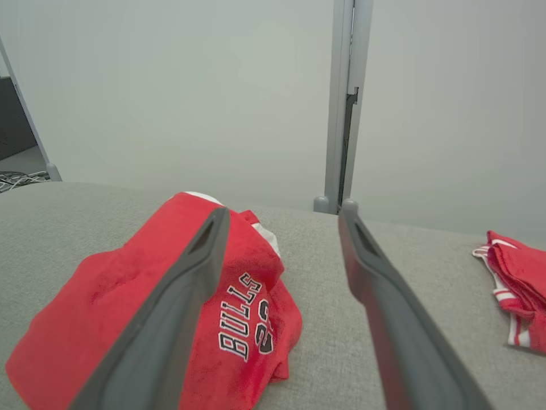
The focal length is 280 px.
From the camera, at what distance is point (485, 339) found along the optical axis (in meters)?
0.212

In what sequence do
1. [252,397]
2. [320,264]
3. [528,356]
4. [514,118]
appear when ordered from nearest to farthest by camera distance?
[252,397] → [528,356] → [320,264] → [514,118]

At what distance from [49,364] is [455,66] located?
636 millimetres

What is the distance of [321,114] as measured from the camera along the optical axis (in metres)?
0.587

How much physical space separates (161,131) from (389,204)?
61.5cm

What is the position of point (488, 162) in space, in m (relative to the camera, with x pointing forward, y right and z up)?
(0.516, 0.425, 0.085)

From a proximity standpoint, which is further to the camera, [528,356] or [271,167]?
[271,167]

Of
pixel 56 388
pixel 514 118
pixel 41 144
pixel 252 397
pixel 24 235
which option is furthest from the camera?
pixel 41 144

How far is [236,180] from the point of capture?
2.456 ft

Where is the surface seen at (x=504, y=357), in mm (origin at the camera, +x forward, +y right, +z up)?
(198, 178, -117)

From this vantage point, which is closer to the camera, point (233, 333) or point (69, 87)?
point (233, 333)

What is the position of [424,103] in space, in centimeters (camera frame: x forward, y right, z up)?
(51.0, 28.8, 19.5)

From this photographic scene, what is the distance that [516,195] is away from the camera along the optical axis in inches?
20.69

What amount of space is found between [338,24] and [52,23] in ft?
2.400

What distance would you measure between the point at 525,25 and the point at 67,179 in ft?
4.259

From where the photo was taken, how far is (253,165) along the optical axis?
0.706 meters

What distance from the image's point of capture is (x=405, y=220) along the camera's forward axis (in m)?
0.640

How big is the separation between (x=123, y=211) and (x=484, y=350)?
46.0 cm

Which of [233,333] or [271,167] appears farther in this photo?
[271,167]

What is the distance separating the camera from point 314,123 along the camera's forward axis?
60.1 cm

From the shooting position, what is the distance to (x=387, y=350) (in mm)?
62

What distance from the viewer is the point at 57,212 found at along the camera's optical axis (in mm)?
430

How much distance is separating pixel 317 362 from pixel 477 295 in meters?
0.173
